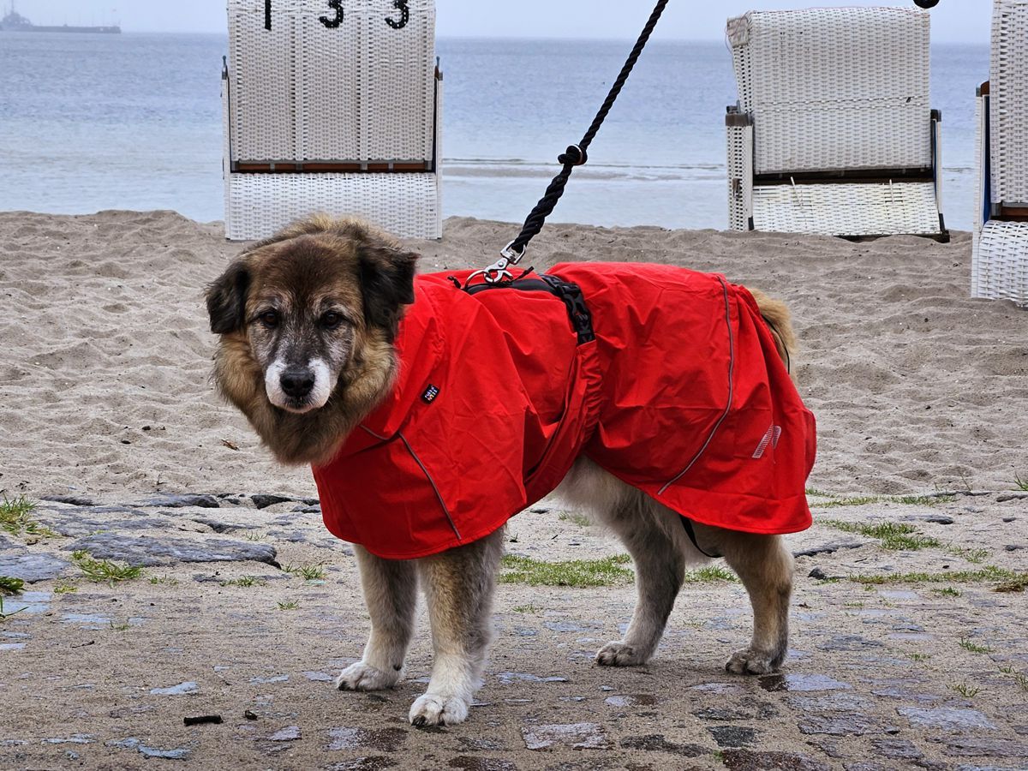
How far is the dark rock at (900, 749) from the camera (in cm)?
316.8
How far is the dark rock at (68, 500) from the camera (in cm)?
602.0
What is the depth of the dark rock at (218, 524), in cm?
576.6
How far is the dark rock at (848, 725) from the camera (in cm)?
335.2
